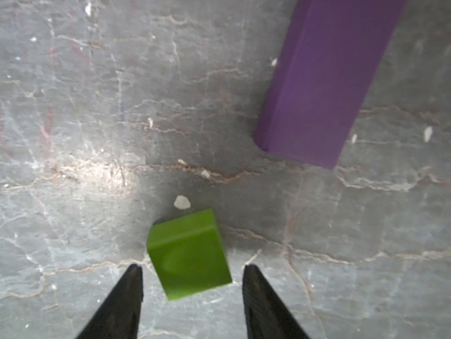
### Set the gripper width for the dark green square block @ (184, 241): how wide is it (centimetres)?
3.0cm.

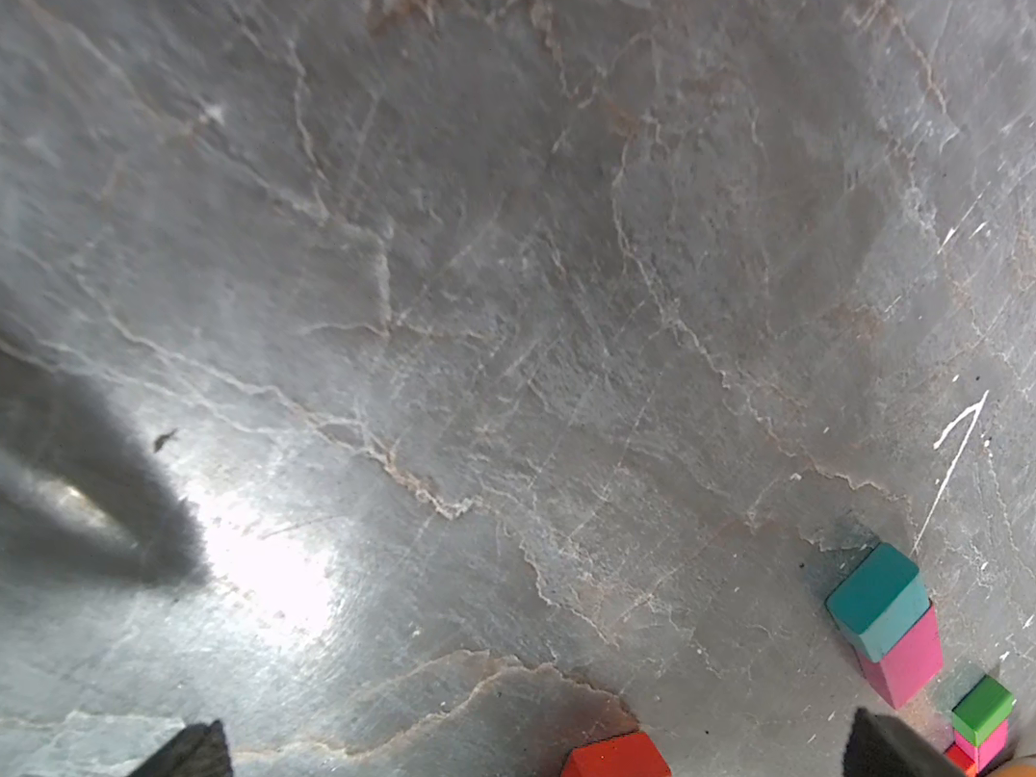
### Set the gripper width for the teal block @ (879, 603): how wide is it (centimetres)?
3.1cm.

